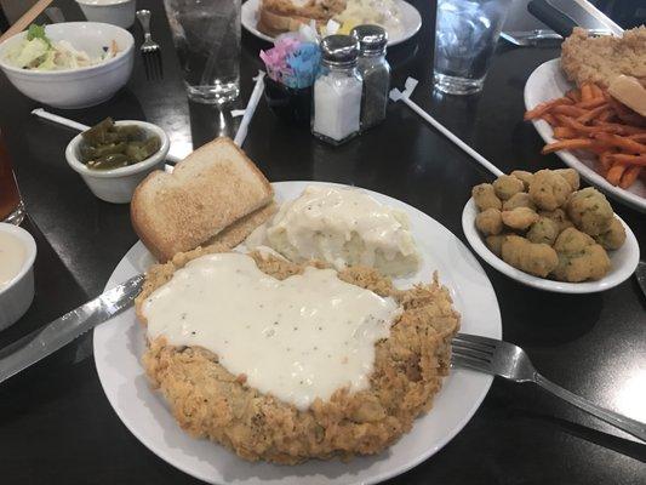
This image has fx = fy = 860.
Give me the width of the drinking straw at pixel (80, 126), please.
Answer:
My estimate is 0.7 cm.
Let me know the length of the white bowl of fried okra at pixel (550, 232).
Answer:
I'd say 12.6 cm.
The white ceramic bowl at pixel (610, 280) length?
Answer:
Probably 11.3 cm.
Let me know the depth of the white ceramic bowl at pixel (610, 280).
Answer:
Maybe 57.9 cm.
Tell me the distance between the camera and the metal fork at pixel (526, 372).
Answer:
Looks like 53.5 cm.
